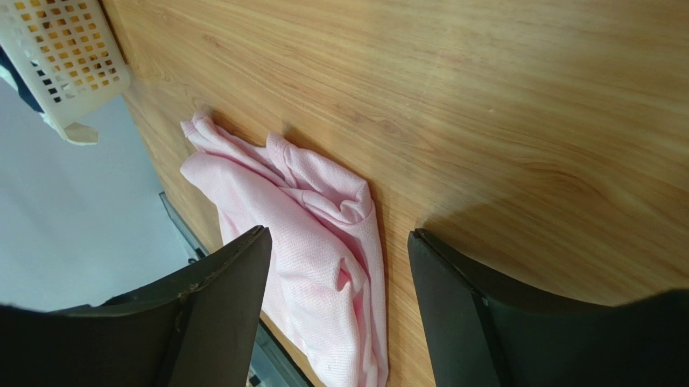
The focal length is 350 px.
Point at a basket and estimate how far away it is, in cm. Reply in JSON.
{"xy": [58, 43], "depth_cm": 37.8}
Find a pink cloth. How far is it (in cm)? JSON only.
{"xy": [276, 187], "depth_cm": 21.1}
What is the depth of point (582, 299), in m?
0.10
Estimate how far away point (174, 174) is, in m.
0.57
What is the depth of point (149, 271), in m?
0.93
